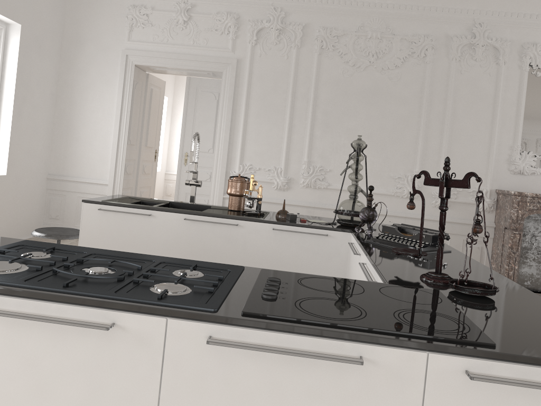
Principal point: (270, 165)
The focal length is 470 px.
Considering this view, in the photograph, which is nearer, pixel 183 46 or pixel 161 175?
pixel 183 46

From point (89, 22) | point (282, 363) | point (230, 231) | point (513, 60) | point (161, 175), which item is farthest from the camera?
point (161, 175)

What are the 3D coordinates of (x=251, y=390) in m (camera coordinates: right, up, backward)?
(-0.05, -0.55, -1.14)

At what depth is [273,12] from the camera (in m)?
6.09

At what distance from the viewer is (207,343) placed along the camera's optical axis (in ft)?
3.63

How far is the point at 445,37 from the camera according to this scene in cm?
595

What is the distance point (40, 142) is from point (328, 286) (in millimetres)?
5623

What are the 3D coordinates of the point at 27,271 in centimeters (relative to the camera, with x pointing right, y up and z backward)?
(-71, -31, -136)

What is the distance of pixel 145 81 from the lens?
682cm

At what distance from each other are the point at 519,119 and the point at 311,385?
5.71 meters

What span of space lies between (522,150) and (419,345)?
219 inches

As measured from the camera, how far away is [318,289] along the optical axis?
4.81ft

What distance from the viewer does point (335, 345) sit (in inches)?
44.1

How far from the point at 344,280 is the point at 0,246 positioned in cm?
122

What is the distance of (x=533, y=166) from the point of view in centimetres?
582

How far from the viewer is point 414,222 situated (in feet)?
19.5

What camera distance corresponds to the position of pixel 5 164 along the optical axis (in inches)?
216

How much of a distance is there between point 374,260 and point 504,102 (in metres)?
4.69

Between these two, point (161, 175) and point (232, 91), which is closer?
point (232, 91)

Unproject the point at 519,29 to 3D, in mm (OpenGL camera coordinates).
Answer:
(3123, 1711, -5867)

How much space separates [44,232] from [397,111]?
431 cm

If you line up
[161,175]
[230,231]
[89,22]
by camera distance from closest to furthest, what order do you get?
1. [230,231]
2. [89,22]
3. [161,175]

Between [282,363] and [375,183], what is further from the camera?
[375,183]
